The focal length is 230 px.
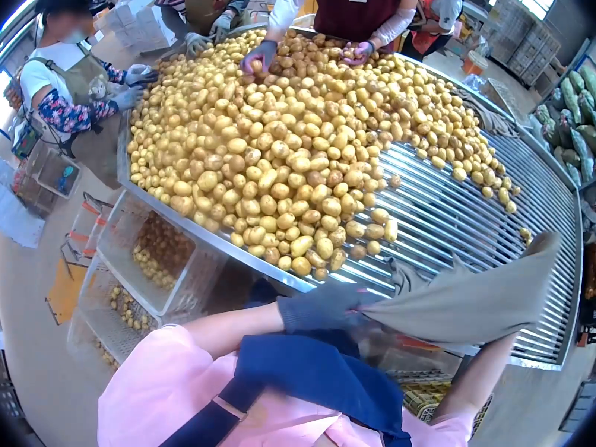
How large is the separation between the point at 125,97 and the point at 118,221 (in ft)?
1.878

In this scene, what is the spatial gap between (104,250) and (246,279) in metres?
0.788

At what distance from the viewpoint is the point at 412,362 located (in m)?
1.208

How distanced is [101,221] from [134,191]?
429mm

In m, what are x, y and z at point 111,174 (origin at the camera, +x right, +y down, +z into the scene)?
(-0.764, -0.196, 0.692)

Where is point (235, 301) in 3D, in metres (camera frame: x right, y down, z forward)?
(-0.389, 0.492, 1.349)

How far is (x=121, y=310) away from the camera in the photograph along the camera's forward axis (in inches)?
35.93

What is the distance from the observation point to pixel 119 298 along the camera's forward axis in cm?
93.0

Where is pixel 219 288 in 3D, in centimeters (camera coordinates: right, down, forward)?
(-44.1, 36.5, 120.2)

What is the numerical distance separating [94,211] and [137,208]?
250 mm

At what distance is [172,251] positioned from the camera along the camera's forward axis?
1040 millimetres

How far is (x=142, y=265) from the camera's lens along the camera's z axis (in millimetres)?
971

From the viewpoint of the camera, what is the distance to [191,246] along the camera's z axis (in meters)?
1.032

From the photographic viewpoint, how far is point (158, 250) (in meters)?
1.047

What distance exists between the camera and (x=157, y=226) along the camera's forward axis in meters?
1.070

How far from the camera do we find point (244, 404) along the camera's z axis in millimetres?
166

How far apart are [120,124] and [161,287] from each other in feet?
2.555
